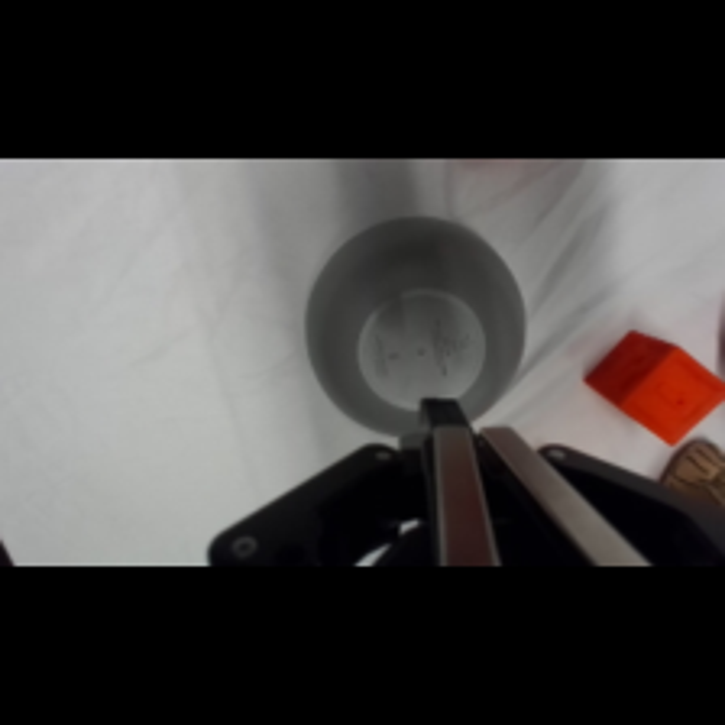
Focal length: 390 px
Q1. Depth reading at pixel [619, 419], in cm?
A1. 34.1 centimeters.

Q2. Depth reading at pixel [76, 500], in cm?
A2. 37.2 centimeters.

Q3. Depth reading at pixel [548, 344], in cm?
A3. 32.4 centimeters.

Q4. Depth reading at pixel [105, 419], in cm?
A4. 34.9 centimeters.

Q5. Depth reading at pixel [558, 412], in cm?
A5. 34.0 centimeters.

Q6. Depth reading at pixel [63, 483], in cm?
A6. 36.7 centimeters.

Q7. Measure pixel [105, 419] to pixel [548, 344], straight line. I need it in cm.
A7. 38.9 centimeters.

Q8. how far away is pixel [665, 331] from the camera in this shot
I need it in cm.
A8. 32.0 centimeters.

